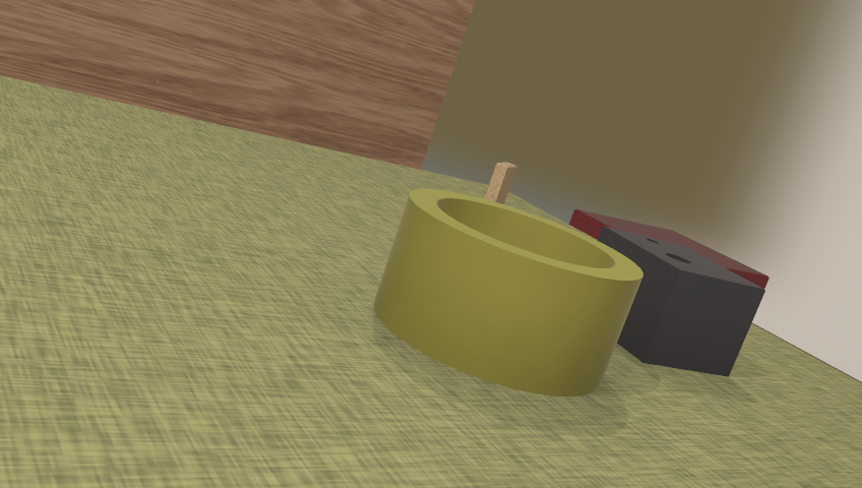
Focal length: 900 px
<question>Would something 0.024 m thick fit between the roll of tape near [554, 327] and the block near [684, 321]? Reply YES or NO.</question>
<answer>YES.</answer>
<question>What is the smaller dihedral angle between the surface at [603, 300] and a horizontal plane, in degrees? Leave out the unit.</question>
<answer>90</answer>
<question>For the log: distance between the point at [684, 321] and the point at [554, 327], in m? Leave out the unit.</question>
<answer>0.117</answer>
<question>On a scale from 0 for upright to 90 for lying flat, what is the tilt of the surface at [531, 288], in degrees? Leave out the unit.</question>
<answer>0</answer>
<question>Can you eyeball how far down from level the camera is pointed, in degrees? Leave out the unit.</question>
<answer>13</answer>
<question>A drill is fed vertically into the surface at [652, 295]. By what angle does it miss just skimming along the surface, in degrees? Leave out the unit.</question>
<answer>0</answer>
